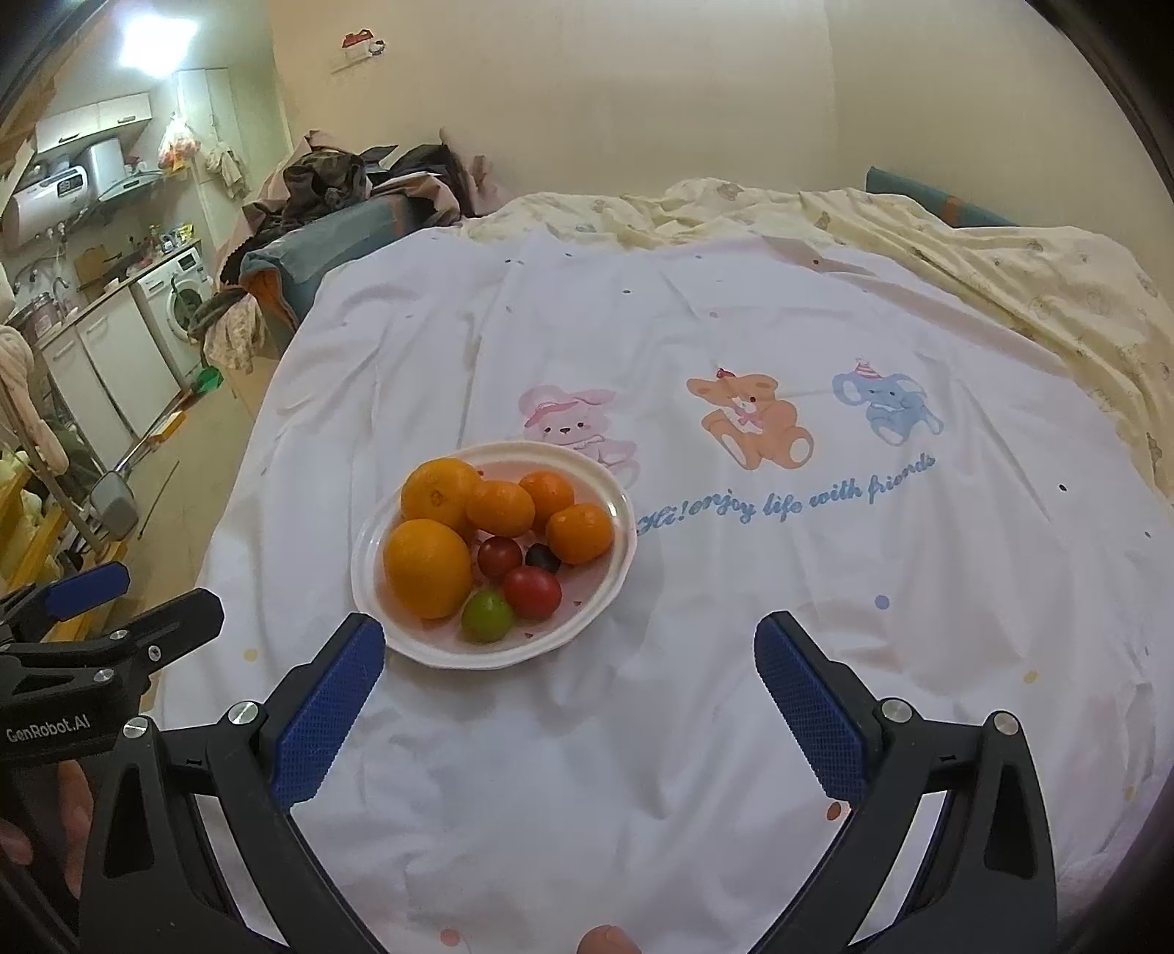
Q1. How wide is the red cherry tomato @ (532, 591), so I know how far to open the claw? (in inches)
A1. ~1.4in

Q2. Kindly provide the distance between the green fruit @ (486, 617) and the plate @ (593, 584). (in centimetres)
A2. ~6.9cm

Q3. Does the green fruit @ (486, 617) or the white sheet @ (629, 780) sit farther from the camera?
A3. The green fruit

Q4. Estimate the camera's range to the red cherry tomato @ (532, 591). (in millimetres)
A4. ~265mm

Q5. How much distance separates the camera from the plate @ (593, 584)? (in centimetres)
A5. ~27.9cm

